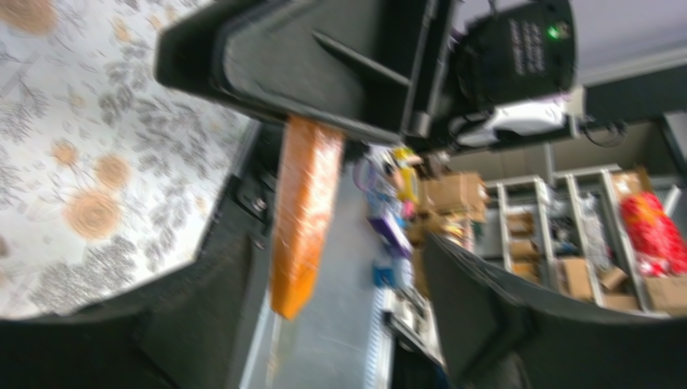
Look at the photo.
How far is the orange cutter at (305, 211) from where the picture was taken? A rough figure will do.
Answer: About 130 millimeters from the camera.
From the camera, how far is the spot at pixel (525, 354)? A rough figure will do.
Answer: Around 67 millimeters.
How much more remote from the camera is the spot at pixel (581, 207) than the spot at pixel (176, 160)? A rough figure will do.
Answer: It's 3099 millimeters deeper.
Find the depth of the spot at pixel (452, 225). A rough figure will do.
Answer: Estimated at 3387 millimeters.
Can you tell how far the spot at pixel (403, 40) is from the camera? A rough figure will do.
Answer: Around 132 millimeters.
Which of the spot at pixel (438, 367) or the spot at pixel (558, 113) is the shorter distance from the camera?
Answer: The spot at pixel (558, 113), by the look of it.
